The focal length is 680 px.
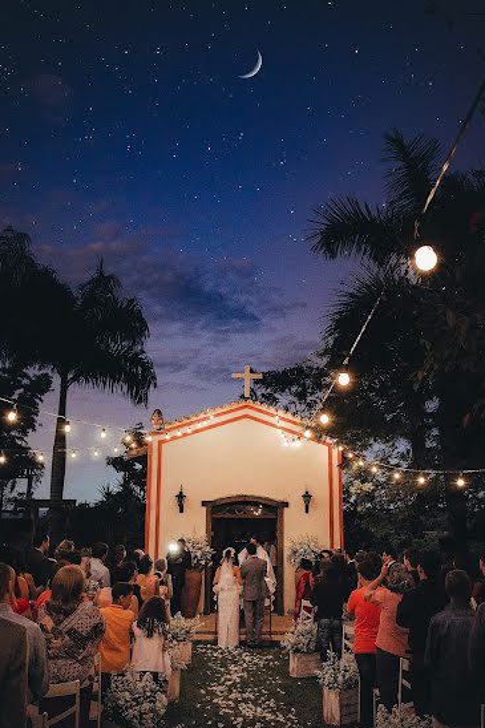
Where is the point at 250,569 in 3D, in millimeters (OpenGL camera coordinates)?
(151, -3885, -12714)

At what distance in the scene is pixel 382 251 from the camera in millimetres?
14359

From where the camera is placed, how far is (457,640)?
15.8 ft

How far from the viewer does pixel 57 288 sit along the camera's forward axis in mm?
20852

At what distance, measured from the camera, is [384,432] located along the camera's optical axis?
50.0ft

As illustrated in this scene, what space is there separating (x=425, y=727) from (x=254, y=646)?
7.86 meters

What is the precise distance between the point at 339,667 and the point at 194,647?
598 cm

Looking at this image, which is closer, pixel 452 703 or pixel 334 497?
pixel 452 703

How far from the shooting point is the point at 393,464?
15906 millimetres

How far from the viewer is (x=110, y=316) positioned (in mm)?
21319

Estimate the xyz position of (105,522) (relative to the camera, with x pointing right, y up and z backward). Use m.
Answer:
(-4.74, -5.50, -23.32)

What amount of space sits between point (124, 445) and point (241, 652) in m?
7.65

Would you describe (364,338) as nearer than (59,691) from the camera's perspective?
No

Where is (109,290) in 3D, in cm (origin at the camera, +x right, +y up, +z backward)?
(-423, 235, -2160)

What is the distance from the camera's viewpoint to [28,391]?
2559cm

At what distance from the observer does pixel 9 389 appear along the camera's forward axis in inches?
980

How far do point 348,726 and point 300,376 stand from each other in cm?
2250

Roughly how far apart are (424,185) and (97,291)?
1128cm

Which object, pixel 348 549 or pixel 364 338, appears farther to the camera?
pixel 348 549

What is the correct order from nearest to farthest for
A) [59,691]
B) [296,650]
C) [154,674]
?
[59,691] → [154,674] → [296,650]

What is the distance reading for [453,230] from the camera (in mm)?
13112

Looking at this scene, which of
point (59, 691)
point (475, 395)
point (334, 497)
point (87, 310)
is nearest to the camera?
point (59, 691)

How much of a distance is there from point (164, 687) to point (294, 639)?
3.24 m
